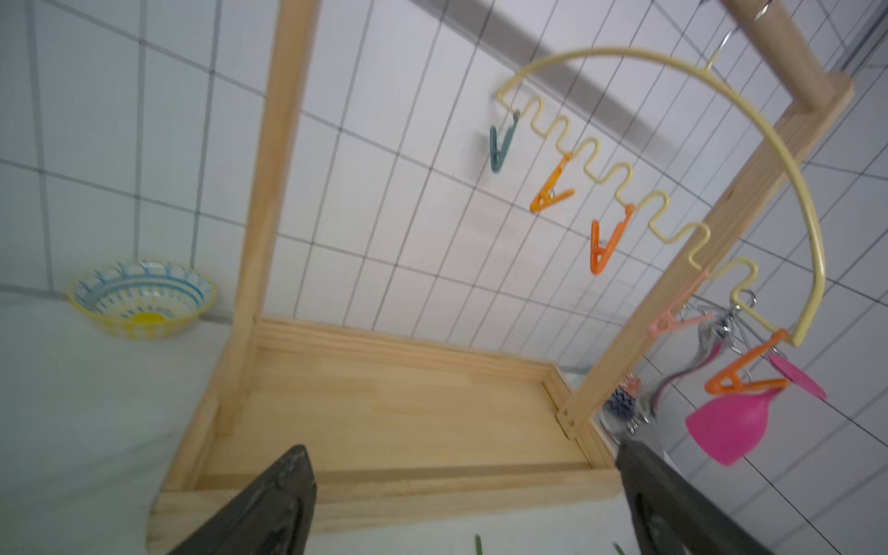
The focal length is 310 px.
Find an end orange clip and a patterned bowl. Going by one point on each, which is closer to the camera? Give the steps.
End orange clip: pixel (547, 199), depth ≈ 53.2 cm
Patterned bowl: pixel (143, 299), depth ≈ 37.4 cm
Depths: 37.4 < 53.2
Closer to the camera: patterned bowl
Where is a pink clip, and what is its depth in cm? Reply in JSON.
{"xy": [664, 324], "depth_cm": 46.2}
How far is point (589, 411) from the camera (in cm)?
53.3
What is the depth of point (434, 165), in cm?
43.2
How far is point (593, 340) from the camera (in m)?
0.763
